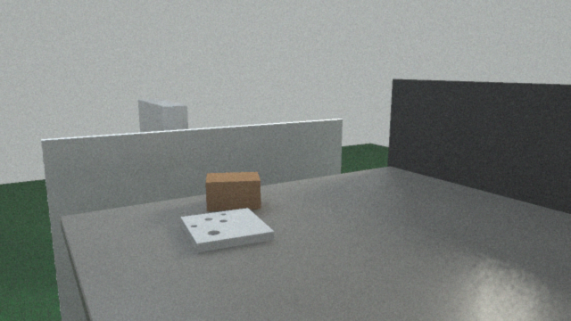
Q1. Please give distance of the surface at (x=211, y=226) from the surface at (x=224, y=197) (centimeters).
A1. 13.7

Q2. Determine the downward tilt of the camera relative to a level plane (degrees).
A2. 12

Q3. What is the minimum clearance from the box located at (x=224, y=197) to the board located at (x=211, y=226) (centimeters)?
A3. 3.6

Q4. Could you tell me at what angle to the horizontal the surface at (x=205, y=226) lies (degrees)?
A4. 1

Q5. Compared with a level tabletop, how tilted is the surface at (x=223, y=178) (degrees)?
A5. 2

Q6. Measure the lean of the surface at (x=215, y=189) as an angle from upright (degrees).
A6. 0

